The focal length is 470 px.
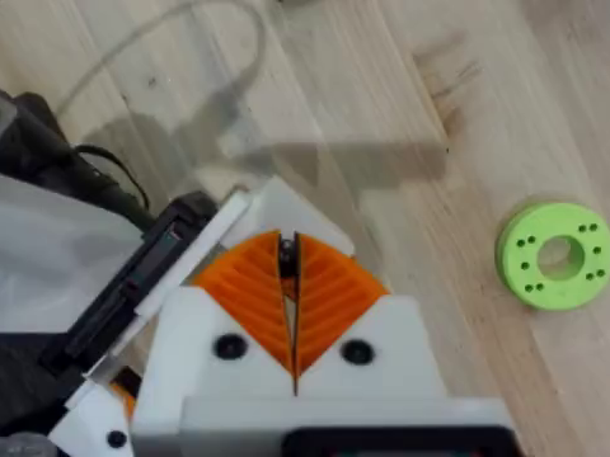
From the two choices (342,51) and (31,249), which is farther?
(342,51)

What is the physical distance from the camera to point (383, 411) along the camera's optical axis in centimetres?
10.2

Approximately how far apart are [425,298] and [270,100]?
21.3 centimetres

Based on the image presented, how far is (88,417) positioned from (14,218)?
124 millimetres

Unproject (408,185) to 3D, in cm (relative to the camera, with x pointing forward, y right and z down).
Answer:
(39.0, 8.6, -3.6)

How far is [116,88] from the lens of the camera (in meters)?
0.376

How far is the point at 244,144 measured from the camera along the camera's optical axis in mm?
384

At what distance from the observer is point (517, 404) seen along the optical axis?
0.419m

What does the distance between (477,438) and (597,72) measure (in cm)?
38.4

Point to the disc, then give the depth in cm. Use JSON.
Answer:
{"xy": [557, 255], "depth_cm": 39.8}

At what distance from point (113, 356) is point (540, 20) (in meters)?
0.391

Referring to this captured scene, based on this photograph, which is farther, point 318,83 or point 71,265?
point 318,83

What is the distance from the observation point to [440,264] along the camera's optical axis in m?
0.401

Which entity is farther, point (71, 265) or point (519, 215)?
point (519, 215)

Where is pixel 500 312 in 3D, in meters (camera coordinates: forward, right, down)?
(0.407, 0.167, 0.073)

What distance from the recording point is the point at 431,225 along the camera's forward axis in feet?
1.298

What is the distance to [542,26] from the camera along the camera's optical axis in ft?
1.226

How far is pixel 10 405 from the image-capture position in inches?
50.36
